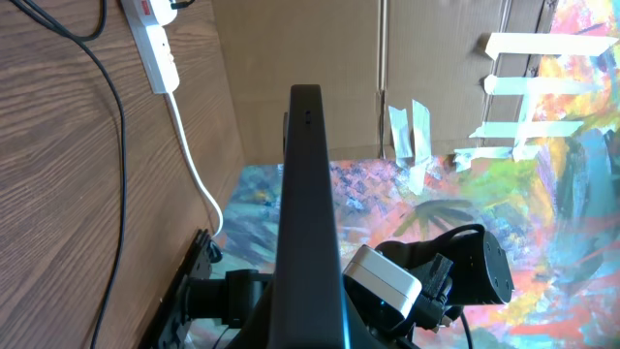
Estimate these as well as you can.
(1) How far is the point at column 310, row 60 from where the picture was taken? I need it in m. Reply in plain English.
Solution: The point at column 310, row 60 is at a depth of 0.865 meters.
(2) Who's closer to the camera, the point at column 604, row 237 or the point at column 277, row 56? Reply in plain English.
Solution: Between the point at column 604, row 237 and the point at column 277, row 56, the one more in the foreground is the point at column 277, row 56.
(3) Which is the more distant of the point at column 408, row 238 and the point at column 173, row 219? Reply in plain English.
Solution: Of the point at column 408, row 238 and the point at column 173, row 219, the one farther from the camera is the point at column 408, row 238.
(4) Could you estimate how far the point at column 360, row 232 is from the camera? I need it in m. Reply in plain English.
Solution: The point at column 360, row 232 appears at a camera distance of 1.172 meters.
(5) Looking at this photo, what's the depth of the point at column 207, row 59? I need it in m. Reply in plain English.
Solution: Along the camera's viewing axis, the point at column 207, row 59 is 0.748 meters out.
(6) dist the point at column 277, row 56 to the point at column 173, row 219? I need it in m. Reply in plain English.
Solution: The segment joining the point at column 277, row 56 and the point at column 173, row 219 has a length of 0.530 meters.
